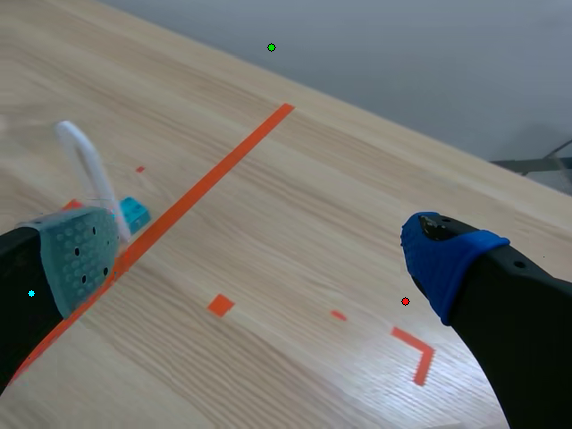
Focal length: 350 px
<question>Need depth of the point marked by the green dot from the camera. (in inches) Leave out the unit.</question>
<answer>39.6</answer>
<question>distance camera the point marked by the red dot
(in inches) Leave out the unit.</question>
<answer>14.8</answer>
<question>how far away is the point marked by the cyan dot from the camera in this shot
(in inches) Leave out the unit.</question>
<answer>3.1</answer>
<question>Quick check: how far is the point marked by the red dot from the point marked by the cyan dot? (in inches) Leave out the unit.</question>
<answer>14.0</answer>
